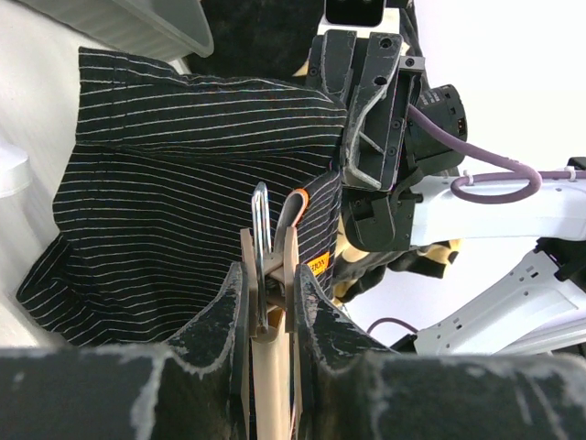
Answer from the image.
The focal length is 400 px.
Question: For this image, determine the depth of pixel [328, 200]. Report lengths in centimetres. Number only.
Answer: 18.5

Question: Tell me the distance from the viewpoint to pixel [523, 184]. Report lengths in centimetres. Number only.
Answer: 36.9

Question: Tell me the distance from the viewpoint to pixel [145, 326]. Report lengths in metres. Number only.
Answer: 0.227

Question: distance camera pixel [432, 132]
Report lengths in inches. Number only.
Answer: 12.6

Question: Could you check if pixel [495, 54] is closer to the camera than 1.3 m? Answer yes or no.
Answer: yes

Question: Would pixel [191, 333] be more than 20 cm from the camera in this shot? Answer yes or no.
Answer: no

